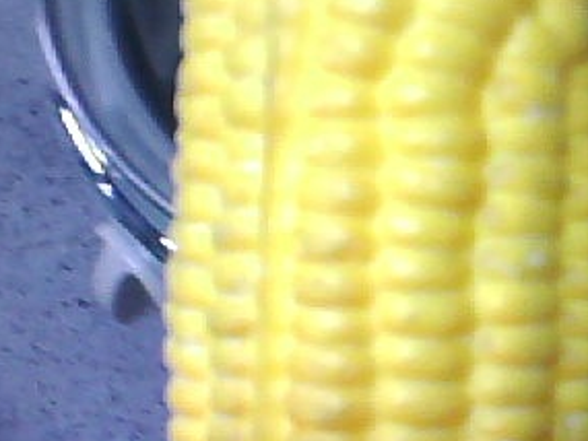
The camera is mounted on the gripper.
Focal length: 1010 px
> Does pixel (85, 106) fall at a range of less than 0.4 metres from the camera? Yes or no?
yes
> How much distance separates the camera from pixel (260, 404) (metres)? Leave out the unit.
0.087
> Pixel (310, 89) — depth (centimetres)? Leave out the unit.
8.7
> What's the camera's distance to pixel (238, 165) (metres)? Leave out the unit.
0.090
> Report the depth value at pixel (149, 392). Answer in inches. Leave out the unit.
14.8
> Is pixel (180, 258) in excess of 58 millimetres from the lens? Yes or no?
yes
